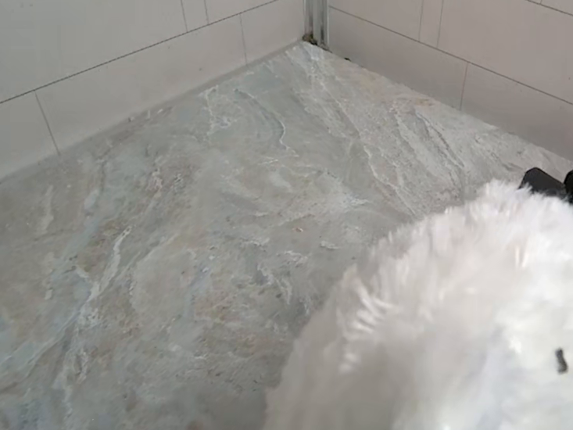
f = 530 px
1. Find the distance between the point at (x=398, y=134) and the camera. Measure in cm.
73.9
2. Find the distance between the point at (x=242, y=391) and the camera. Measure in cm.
49.8
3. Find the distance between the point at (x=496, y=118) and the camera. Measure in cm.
81.4
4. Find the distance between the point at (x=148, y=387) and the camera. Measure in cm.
51.3
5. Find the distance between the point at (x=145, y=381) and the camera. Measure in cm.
51.6
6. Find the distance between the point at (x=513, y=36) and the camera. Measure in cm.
71.9
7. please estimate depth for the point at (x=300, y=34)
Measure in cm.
98.2
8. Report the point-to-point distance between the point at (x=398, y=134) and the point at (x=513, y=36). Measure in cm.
23.1
